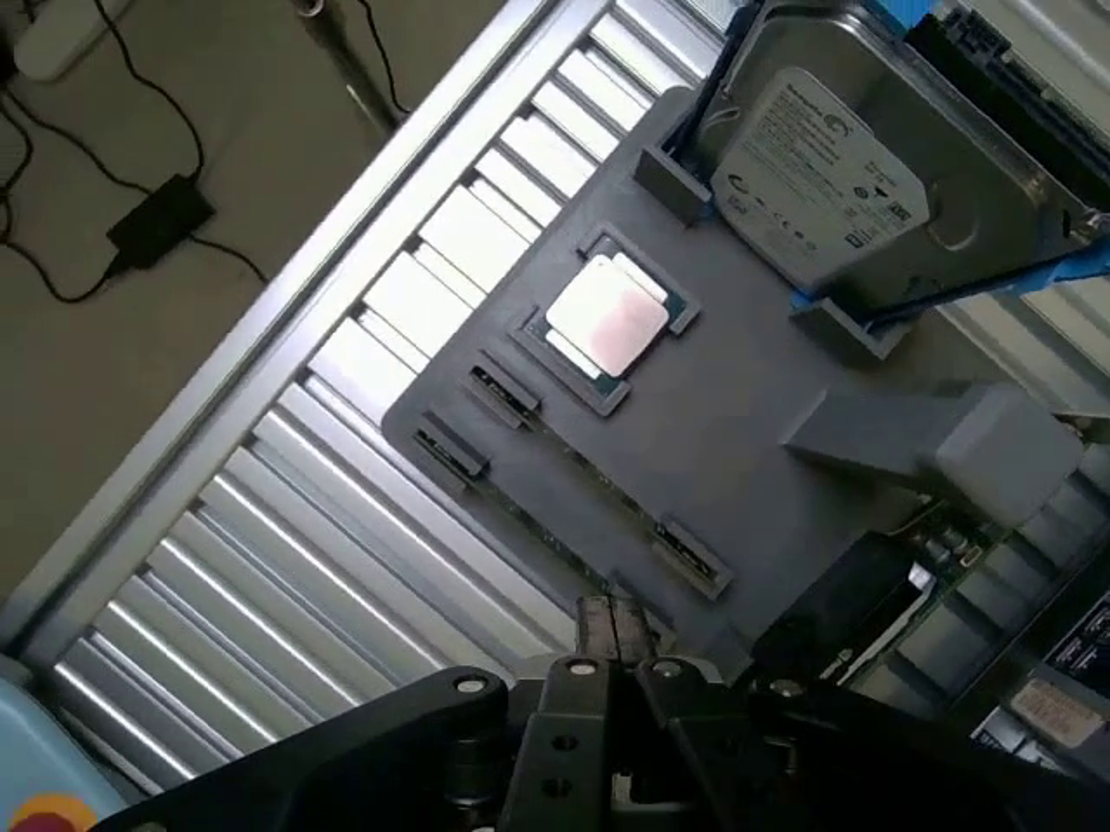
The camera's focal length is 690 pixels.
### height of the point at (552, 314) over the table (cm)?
About 2.3 centimeters.

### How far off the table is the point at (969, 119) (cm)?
About 15.5 centimeters.

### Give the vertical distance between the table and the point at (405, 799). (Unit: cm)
About 22.7 centimeters.

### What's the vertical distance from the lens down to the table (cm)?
About 31.8 centimeters.

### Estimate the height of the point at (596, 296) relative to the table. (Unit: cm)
About 2.3 centimeters.

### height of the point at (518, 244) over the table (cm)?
About 0.0 centimeters.

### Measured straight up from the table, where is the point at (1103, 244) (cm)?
About 15.1 centimeters.

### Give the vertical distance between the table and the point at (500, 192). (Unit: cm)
About 0.0 centimeters.

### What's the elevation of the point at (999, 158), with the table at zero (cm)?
About 15.4 centimeters.

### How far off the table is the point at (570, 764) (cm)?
About 23.9 centimeters.

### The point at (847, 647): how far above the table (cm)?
About 8.1 centimeters.

